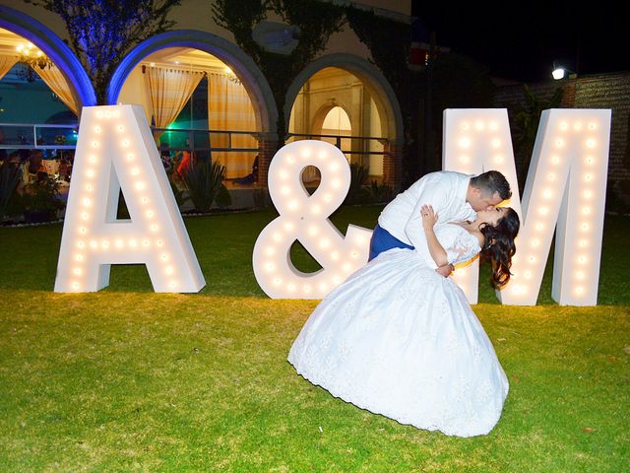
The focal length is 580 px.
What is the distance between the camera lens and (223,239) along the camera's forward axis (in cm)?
1021

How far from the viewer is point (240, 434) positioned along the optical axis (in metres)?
3.47

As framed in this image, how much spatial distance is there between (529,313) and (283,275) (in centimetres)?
260

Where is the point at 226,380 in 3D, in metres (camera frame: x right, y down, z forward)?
(-0.64, 1.05, 4.23)

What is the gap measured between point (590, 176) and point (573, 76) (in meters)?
13.3

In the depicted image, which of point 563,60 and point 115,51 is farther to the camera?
point 563,60

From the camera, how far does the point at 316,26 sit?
55.9 ft

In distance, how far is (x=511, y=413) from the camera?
12.5 feet

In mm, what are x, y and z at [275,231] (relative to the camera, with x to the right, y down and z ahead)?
(-433, -59, 6281)

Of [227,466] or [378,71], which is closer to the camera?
[227,466]

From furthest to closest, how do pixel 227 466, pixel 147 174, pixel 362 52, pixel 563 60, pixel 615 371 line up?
pixel 563 60
pixel 362 52
pixel 147 174
pixel 615 371
pixel 227 466

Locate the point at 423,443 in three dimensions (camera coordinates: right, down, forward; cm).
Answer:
(64, 122, 341)

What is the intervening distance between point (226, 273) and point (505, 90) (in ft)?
52.7

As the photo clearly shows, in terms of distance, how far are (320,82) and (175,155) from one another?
8.81 metres

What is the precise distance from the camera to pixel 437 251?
3.51 meters

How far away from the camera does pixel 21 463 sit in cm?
314

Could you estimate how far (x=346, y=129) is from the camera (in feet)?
81.0

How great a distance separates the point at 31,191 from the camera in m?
11.9

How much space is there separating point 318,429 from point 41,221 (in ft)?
33.3

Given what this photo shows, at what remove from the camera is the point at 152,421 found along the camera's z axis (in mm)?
3615

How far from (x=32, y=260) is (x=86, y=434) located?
5.54 metres

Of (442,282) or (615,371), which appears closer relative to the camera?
(442,282)

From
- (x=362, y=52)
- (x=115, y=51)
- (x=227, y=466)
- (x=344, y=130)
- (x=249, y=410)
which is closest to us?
(x=227, y=466)
